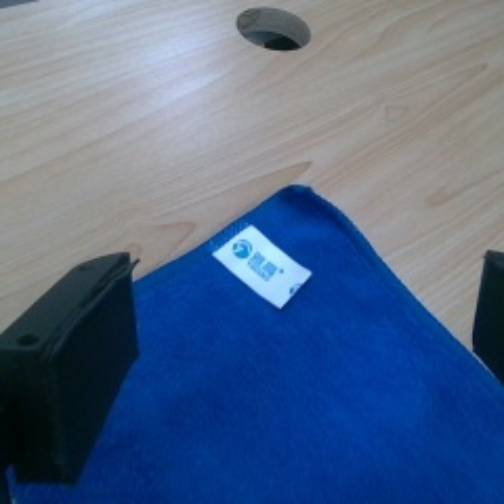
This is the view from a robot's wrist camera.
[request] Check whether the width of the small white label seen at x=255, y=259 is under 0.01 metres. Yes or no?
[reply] no
